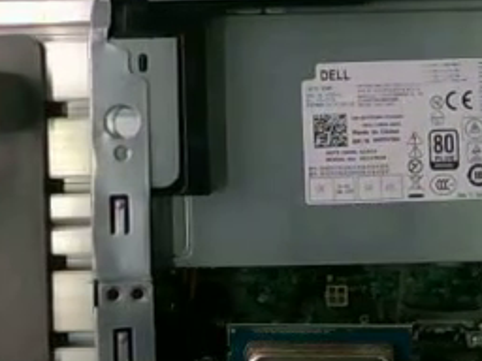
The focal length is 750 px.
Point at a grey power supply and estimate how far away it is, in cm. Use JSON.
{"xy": [392, 134], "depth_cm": 22.6}
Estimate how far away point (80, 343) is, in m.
0.39
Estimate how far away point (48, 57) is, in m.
0.39
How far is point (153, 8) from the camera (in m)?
0.22
